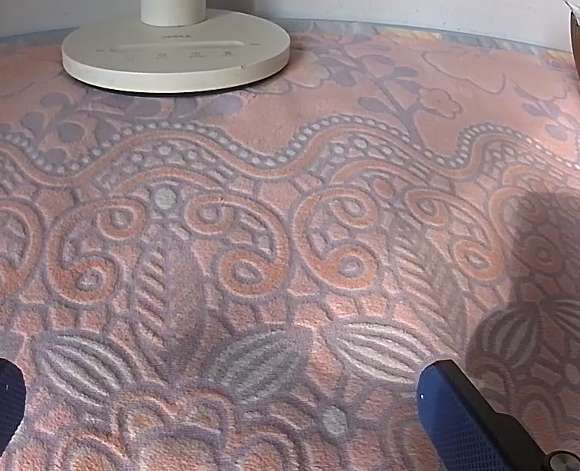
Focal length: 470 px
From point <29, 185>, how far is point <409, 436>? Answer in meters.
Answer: ~0.186 meters
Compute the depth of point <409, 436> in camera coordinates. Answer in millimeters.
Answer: ~135 millimeters
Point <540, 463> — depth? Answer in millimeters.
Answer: ~70 millimeters
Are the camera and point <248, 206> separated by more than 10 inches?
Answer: no
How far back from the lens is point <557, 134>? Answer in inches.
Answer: ~11.0 inches
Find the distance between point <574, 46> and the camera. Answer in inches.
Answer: ~10.6 inches
